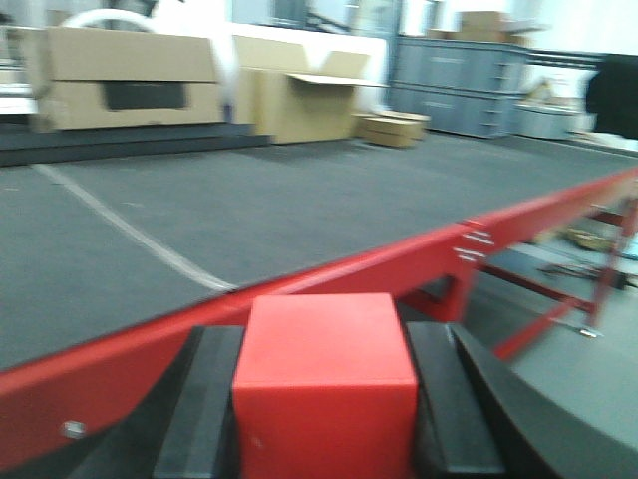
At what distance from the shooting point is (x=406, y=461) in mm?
94

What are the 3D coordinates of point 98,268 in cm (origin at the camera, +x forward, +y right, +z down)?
(70.5, -31.3, 6.7)

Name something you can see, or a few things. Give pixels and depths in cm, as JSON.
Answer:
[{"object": "red rail", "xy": [419, 254], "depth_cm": 92.1}, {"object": "block", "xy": [325, 365], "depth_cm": 9.3}]

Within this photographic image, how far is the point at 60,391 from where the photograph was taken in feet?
1.607

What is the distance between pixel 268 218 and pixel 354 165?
0.243 meters

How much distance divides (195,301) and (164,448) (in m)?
0.579

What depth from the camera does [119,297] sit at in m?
0.630

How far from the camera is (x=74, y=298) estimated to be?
0.620 metres

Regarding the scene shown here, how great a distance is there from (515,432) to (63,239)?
0.849m

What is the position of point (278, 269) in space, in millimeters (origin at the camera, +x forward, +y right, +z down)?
(749, -60, 73)

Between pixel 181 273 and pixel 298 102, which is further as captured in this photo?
pixel 298 102

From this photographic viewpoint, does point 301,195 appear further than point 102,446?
Yes

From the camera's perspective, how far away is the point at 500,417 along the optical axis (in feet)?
0.260

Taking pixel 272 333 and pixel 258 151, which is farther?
pixel 258 151

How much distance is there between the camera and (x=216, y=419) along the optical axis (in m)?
0.081

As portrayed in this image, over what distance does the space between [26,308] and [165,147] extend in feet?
1.879

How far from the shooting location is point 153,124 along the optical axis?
1.088 meters

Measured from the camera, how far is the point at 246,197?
110.0 cm
